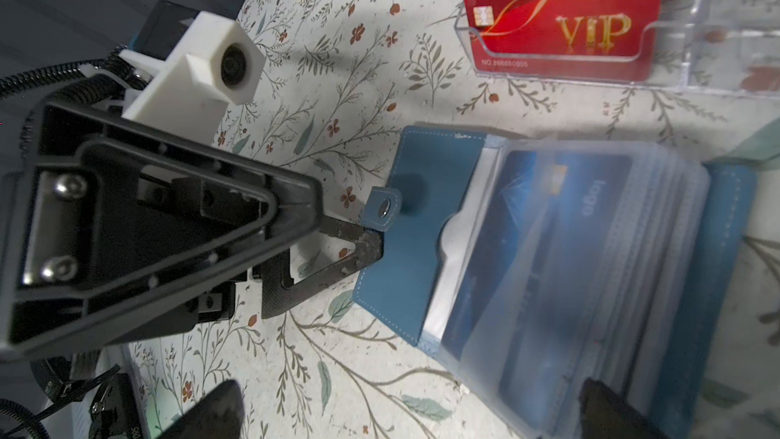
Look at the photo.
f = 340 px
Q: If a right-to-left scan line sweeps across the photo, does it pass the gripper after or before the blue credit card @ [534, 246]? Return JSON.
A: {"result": "after"}
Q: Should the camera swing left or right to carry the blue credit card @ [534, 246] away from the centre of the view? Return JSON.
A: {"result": "left"}
